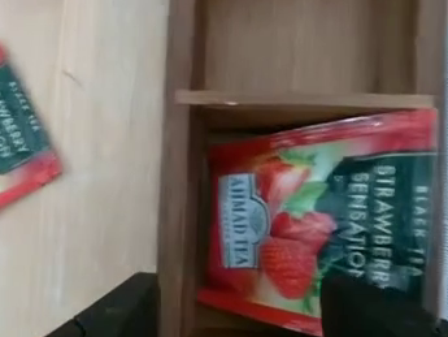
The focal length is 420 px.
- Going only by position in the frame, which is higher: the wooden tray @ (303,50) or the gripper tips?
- The wooden tray @ (303,50) is higher in the frame.
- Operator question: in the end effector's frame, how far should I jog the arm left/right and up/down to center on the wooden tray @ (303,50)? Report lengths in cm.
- Shift 3.0 centimetres right and 5.7 centimetres up.
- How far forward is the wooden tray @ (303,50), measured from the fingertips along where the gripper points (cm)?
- It's 8.1 centimetres.
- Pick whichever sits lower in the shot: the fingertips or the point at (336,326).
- The point at (336,326) is lower in the shot.
